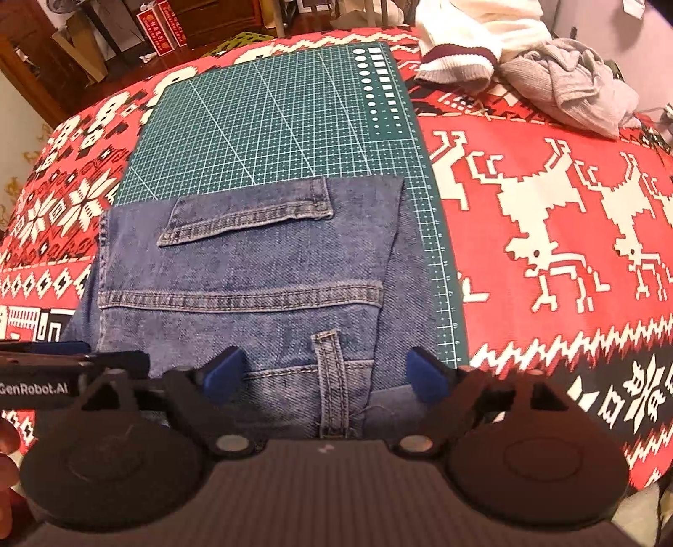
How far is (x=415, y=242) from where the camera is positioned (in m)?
0.192

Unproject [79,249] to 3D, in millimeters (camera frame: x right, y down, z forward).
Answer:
(-259, -29, 254)

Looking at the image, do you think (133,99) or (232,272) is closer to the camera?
(232,272)

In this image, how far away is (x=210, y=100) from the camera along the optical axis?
11.86 inches

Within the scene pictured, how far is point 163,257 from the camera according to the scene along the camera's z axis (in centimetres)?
19.2

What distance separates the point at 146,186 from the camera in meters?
0.263

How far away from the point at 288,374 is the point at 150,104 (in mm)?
406

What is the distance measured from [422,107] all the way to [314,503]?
299 mm

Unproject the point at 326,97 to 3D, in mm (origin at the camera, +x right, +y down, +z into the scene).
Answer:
(2, -174, 269)

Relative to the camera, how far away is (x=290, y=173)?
23.7 cm

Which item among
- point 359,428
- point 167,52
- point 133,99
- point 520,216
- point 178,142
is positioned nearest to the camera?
point 359,428

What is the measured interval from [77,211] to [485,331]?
0.418 meters

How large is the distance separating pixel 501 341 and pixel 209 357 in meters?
0.174

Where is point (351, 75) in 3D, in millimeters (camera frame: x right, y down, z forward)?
(29, -212, 279)

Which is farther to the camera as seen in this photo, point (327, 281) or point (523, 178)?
point (523, 178)

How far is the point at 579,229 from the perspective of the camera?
0.598 ft

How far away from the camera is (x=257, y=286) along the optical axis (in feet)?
0.569

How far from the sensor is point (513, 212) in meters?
0.197

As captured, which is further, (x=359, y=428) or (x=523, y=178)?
(x=523, y=178)

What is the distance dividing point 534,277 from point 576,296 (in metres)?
0.039

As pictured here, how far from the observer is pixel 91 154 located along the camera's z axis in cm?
31.8

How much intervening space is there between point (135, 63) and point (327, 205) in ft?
7.951

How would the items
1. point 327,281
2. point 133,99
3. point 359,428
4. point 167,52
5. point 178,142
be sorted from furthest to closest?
point 167,52, point 133,99, point 178,142, point 327,281, point 359,428
